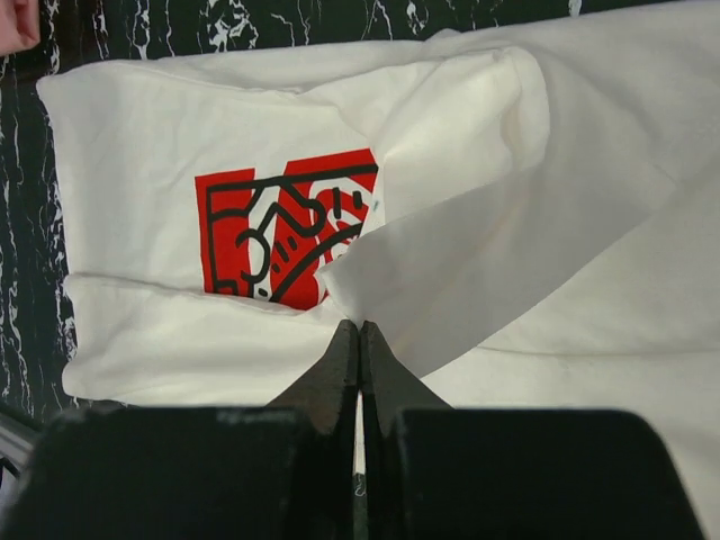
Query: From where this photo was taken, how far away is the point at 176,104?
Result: About 38 cm from the camera.
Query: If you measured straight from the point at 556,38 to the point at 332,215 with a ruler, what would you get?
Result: About 17 cm apart.
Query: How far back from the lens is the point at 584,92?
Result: The point at 584,92 sits about 22 cm away.
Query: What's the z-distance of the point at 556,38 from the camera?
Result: Around 23 cm.
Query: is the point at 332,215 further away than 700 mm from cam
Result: No
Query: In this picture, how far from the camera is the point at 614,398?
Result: Somewhere near 23 cm.
